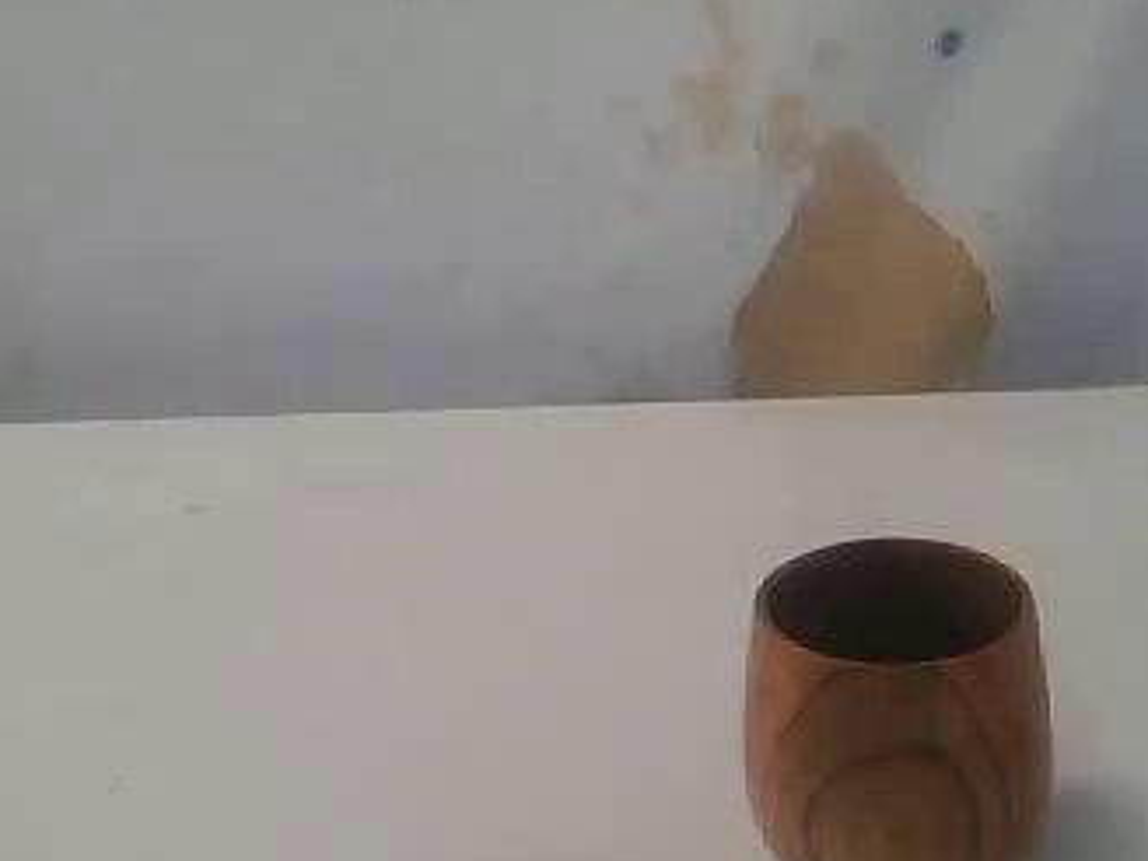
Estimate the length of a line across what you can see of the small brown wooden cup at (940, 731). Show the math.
Physical span ≈ 7.0 cm
Endpoints: (747, 731), (1048, 731)
Span in pixels = 1048 - 747 = 301 px
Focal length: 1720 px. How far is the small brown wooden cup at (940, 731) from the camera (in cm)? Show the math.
Distance = focal length × physical span / span in pixels = 1720 × 7.0 / 301 = 40.0 cm
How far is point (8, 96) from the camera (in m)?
0.77
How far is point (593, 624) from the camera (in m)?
0.57
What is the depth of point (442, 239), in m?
0.77
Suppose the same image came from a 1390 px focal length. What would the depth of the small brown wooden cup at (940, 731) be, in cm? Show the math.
Distance = focal length × physical span / span in pixels = 1390 × 7.0 / 301 = 32.3 cm
